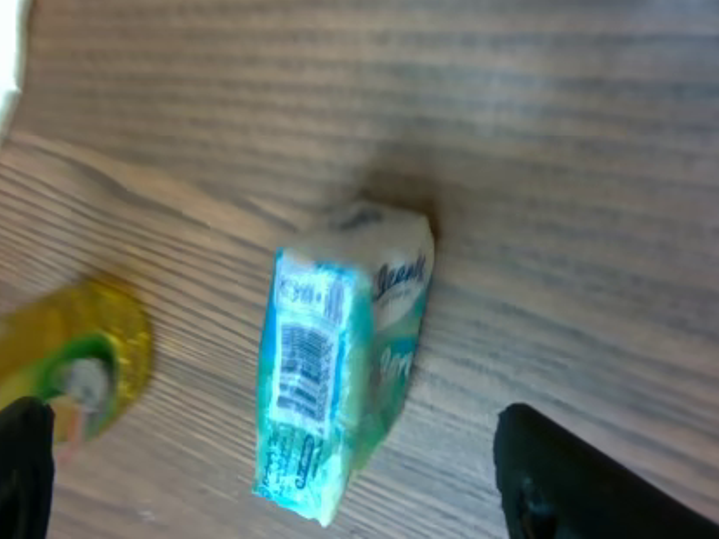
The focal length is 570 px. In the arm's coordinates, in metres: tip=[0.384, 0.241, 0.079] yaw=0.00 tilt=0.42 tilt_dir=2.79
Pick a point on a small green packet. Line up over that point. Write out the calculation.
Small green packet: pixel (353, 270)
Where the gripper would land: (349, 340)
Offset right in the picture: about 0.000 m
Offset up in the picture: about 0.016 m
Picture right, in the arm's axes = (cos(yaw), sin(yaw)) = (cos(0.00), sin(0.00)) = (1.000, 0.000)
Picture up, in the arm's axes = (-sin(yaw), cos(yaw)) = (0.000, 1.000)
Move = offset right * picture right + offset up * picture up = 0.000 * (1.000, 0.000) + 0.016 * (0.000, 1.000) = (0.000, 0.016) m
Target = tip + move = (0.384, 0.241) + (0.000, 0.016) = (0.384, 0.257) m
Length of the move = sqrt(0.000^2 + 0.016^2) = 0.016 m
Lined up before the move (within 0.02 m)? 0.016 < 0.02, so yes
